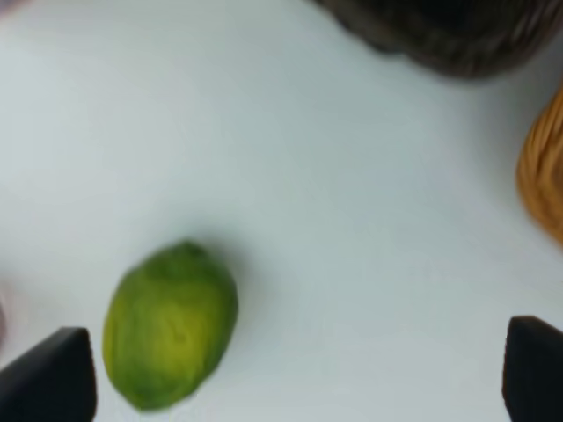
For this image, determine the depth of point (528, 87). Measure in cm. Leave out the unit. 30.2
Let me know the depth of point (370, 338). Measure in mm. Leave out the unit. 304
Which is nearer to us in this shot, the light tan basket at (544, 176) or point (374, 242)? light tan basket at (544, 176)
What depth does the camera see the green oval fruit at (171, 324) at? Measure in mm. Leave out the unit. 230
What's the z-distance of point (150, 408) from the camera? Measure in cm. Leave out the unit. 23.7
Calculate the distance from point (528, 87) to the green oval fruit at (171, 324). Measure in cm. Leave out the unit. 23.3
